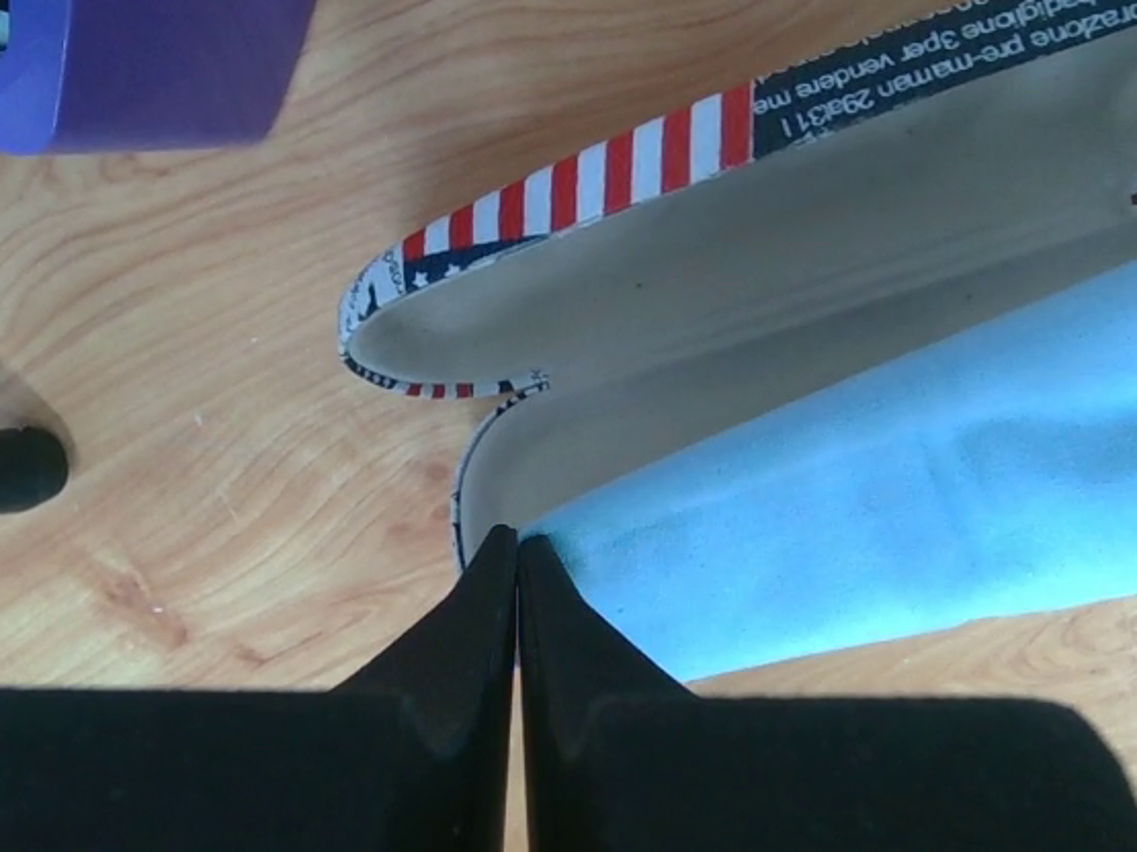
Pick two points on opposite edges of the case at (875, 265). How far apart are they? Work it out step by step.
Real size: about 8.8 cm
Opposite edges: (839, 50), (936, 628)
Size in pixels = sqrt((936 - 839)^2 + (628 - 50)^2) = 586 px
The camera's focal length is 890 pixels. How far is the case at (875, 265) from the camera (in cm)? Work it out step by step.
Depth = focal length * real size / size in pixels = 890 * 8.8 / 586 = 13.4 cm
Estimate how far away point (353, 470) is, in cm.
20.5
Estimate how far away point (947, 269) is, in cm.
15.7
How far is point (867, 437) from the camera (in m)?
0.13
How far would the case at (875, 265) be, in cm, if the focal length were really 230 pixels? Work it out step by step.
Depth = focal length * real size / size in pixels = 230 * 8.8 / 586 = 3.5 cm
